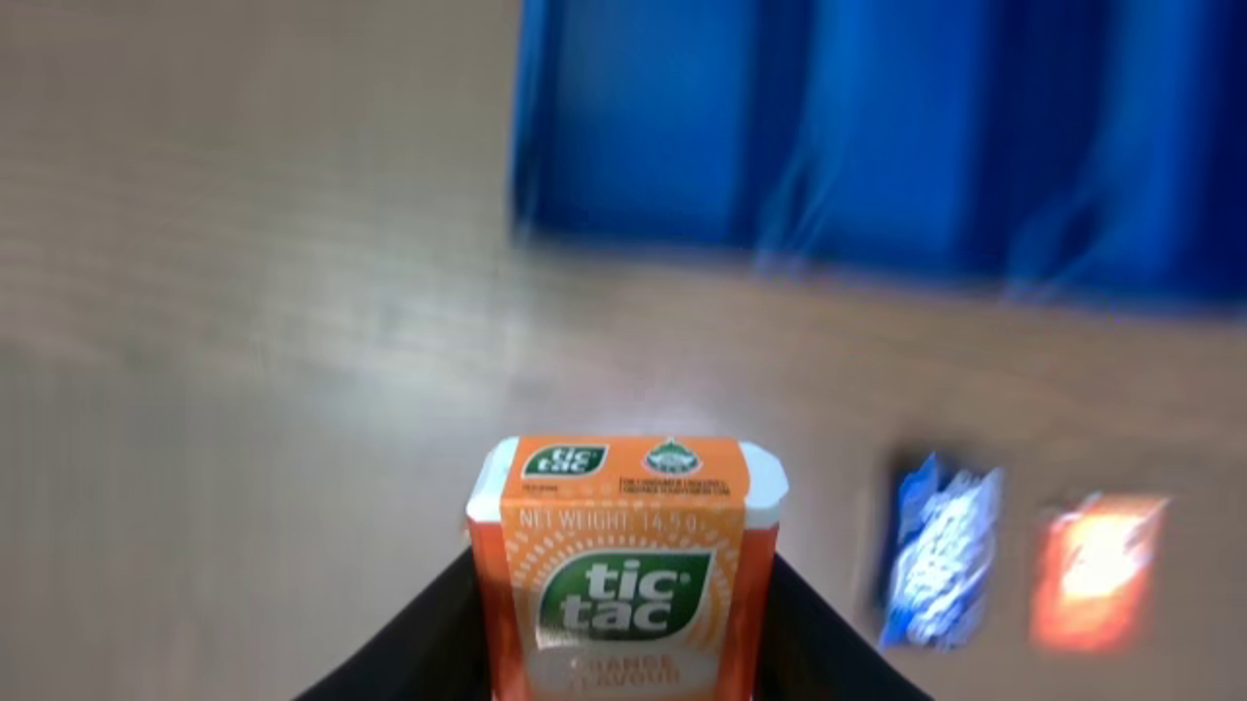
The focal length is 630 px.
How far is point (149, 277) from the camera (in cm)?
25.3
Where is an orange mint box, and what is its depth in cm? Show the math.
Pixel: (626, 524)
Opposite edges: (478, 568), (770, 568)
Size in pixels = 770 - 478 = 292 px
True size ≈ 3.4 cm
Depth = focal length · true size / size in pixels = 630 · 3.4 / 292 = 7.3 cm
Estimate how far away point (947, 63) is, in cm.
27.8
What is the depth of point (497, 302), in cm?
26.7
